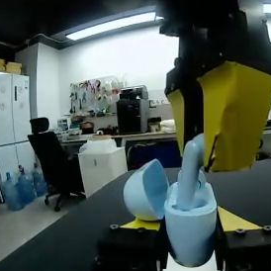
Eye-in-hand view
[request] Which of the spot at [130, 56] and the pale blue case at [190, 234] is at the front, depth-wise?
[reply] the pale blue case at [190, 234]
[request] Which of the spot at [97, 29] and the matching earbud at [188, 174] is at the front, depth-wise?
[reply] the matching earbud at [188, 174]
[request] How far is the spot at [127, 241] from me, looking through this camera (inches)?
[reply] about 3.0 inches
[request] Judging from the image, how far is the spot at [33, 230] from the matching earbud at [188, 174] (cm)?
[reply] about 230.0 centimetres
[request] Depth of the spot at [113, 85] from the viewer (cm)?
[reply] about 342.5 centimetres
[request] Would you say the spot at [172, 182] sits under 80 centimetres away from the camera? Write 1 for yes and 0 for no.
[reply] 1
